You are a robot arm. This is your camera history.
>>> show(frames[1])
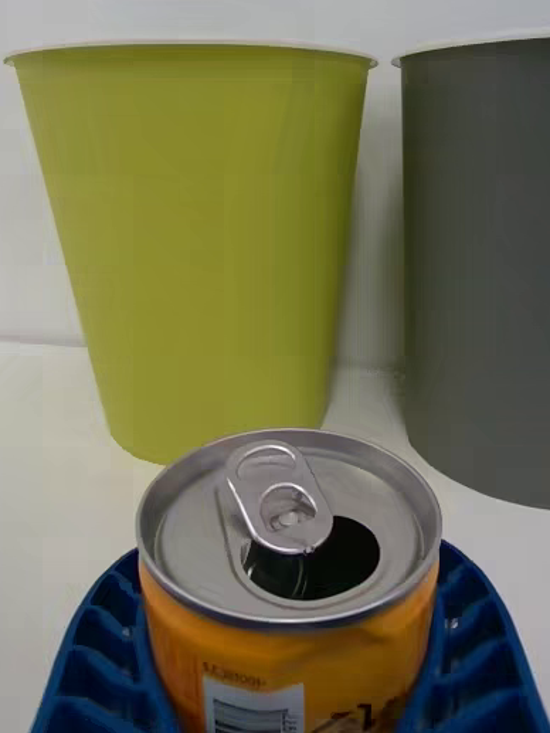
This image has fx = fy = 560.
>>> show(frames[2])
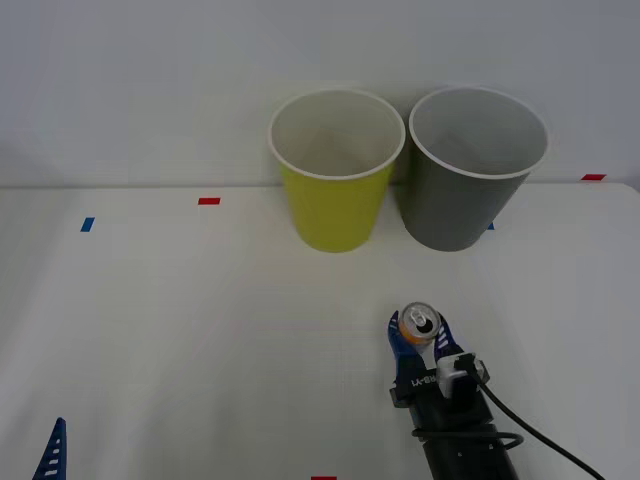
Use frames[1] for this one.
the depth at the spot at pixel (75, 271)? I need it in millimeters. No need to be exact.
320
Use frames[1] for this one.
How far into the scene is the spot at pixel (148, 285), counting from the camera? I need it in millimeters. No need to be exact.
291
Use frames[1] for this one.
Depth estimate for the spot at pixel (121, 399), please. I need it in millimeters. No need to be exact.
343
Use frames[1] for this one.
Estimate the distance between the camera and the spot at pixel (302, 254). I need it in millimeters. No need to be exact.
297
